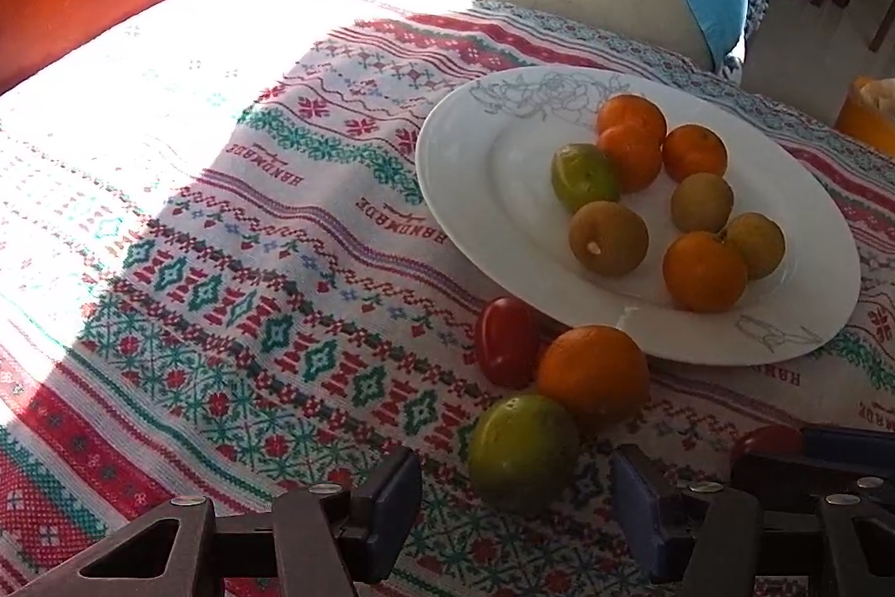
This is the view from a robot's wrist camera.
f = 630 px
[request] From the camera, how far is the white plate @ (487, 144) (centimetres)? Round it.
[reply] 27 centimetres.
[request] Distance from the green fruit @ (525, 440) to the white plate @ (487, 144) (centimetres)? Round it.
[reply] 16 centimetres.
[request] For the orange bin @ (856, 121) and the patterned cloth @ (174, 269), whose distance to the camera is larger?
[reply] The orange bin.
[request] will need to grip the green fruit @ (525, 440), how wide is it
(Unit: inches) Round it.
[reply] 1 inch.
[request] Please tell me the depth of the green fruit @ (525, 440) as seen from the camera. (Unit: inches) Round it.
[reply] 6 inches.
